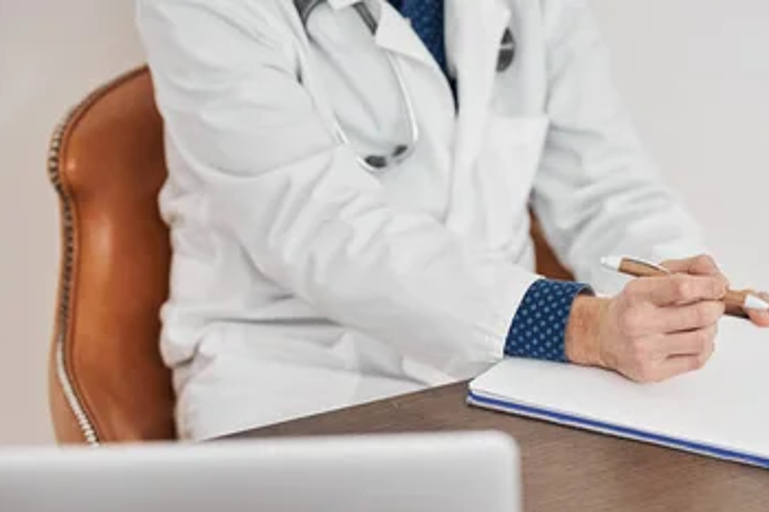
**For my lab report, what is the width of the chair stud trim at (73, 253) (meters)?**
0.01

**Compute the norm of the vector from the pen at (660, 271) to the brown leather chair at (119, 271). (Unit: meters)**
0.50

